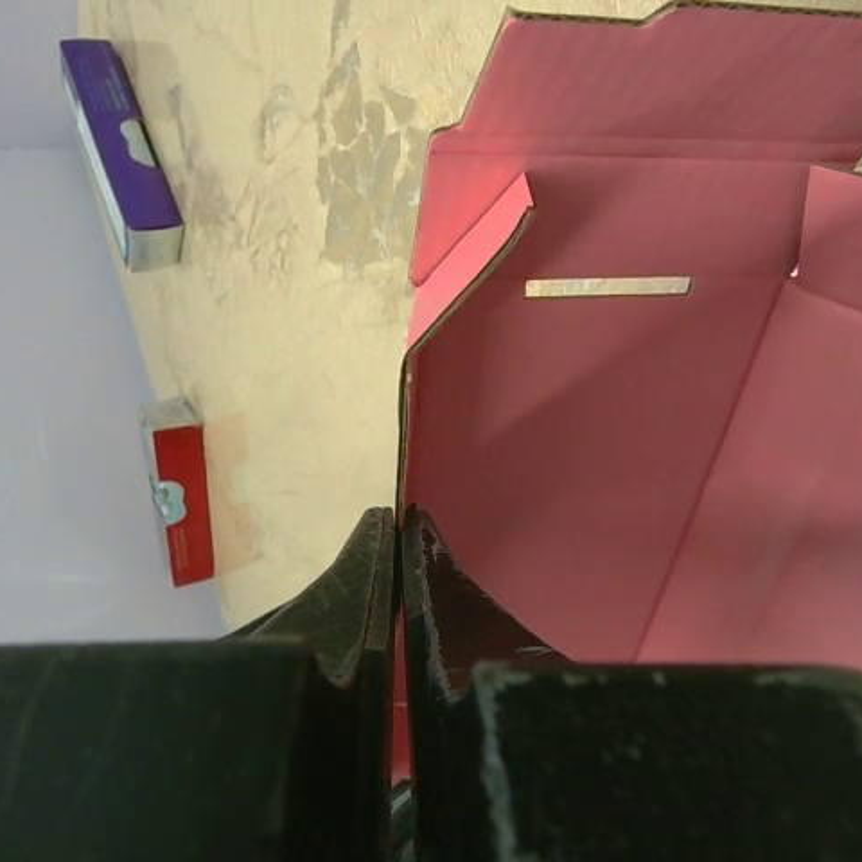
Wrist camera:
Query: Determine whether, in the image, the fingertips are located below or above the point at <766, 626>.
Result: above
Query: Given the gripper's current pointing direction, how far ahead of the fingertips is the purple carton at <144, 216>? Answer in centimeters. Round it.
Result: 36
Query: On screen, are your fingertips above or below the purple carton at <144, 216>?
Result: below
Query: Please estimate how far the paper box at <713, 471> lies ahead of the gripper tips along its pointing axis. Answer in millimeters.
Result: 21
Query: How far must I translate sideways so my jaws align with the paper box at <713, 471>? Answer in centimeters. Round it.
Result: 8 right
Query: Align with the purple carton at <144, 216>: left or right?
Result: left
